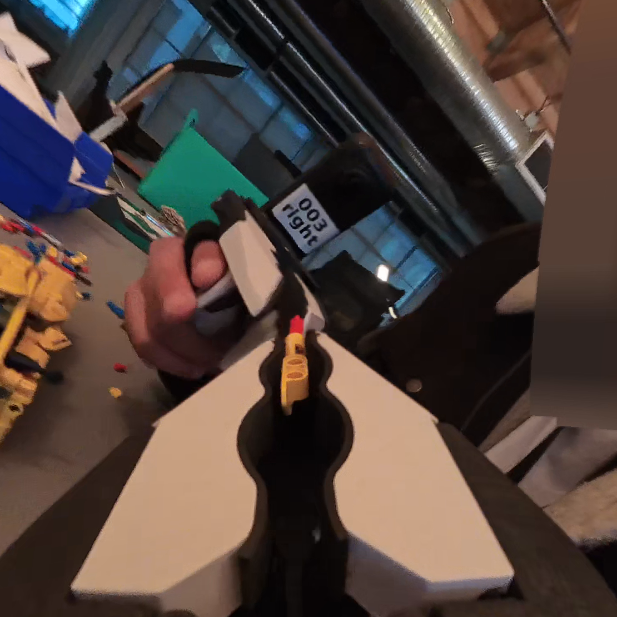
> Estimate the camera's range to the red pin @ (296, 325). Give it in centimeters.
14.7 centimeters
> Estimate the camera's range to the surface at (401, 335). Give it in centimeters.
43.9 centimeters
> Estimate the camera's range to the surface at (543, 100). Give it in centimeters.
435.2 centimeters
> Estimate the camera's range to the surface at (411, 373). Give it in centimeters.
39.7 centimeters
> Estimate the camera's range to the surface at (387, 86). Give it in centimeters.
522.2 centimeters
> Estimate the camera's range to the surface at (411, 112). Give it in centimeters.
523.5 centimeters
